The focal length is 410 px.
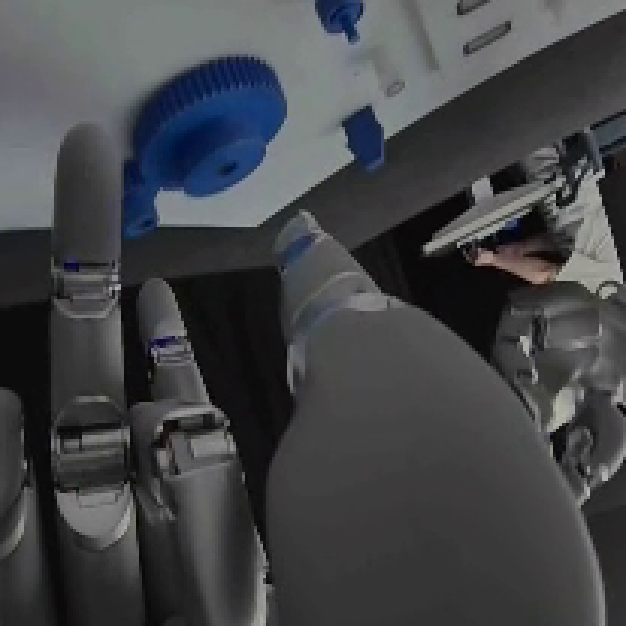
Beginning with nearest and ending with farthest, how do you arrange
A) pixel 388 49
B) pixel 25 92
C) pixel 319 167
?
pixel 25 92
pixel 388 49
pixel 319 167

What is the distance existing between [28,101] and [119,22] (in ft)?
0.11

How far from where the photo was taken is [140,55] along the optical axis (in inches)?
4.13

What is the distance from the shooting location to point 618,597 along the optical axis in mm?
1537

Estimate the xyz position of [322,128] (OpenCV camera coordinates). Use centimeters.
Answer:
(0.6, -7.9, 21.2)

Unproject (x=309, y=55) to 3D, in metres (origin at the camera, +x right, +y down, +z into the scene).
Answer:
(0.000, -0.079, 0.147)

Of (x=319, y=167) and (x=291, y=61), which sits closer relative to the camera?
(x=291, y=61)

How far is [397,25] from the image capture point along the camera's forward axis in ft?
0.49

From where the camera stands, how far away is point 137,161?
13.7 centimetres

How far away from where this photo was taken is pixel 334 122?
0.21 metres

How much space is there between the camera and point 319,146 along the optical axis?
0.765ft

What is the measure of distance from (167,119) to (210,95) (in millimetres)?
15

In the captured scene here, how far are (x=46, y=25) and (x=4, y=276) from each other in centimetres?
16.0

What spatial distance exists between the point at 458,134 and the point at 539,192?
48.22 inches

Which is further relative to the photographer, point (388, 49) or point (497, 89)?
point (497, 89)

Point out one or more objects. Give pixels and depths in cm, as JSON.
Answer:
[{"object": "gear", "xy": [195, 128], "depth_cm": 13.3}]

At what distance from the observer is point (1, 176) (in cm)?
11.3

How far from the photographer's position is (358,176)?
33.8cm
